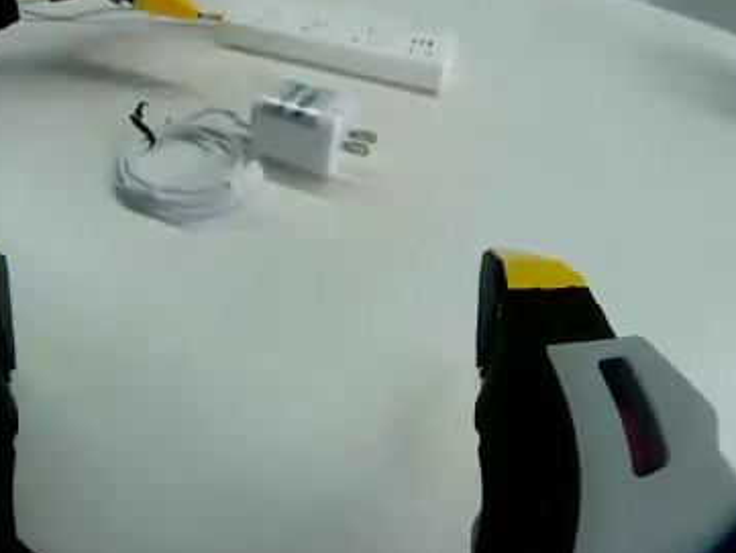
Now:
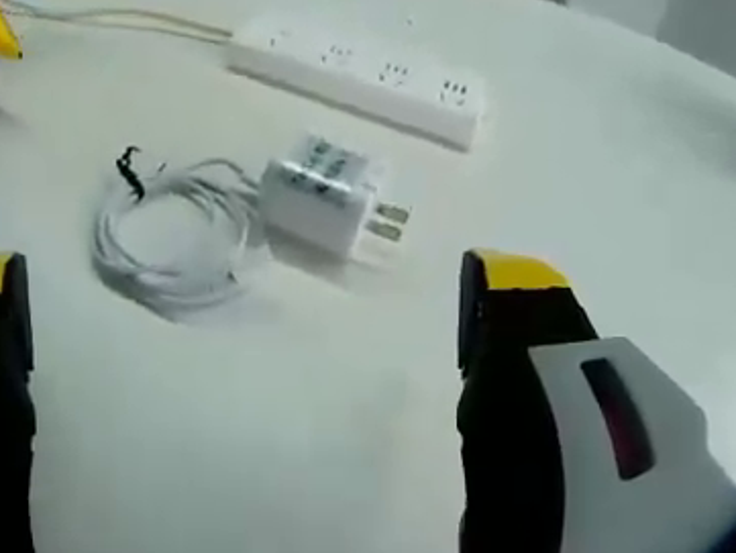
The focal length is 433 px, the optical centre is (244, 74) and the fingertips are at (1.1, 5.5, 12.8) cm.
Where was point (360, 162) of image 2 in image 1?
[330, 95]
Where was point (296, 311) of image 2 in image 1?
[286, 216]
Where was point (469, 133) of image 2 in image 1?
[438, 79]
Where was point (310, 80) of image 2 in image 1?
[295, 49]
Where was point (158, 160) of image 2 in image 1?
[164, 114]
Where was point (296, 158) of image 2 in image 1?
[277, 94]
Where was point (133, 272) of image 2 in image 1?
[148, 192]
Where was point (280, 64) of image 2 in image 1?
[267, 38]
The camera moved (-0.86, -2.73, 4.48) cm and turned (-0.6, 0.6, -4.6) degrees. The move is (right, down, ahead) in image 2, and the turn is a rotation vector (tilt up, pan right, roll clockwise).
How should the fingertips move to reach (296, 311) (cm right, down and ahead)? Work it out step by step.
Same point in image 1: (286, 216)
Lens distortion: too large to triangulate
Depth by eye ≈ 15.2 cm
Right of the camera ≈ 2.1 cm
Down from the camera ≈ 9.4 cm
Offset = (right, down, depth) − fingertips = (2.1, 9.4, 15.2) − (1.1, 5.5, 12.8) = (1.0, 3.9, 2.4) cm
Would the fingertips close on that exact spot? no
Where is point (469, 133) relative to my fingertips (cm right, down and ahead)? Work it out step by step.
Same point in image 1: (438, 79)
Lens distortion: too large to triangulate
Depth by eye ≈ 26.5 cm
Right of the camera ≈ 15.4 cm
Down from the camera ≈ 4.0 cm
Offset = (right, down, depth) − fingertips = (15.4, 4.0, 26.5) − (1.1, 5.5, 12.8) = (14.3, -1.5, 13.7) cm
Would the fingertips close on that exact spot? no
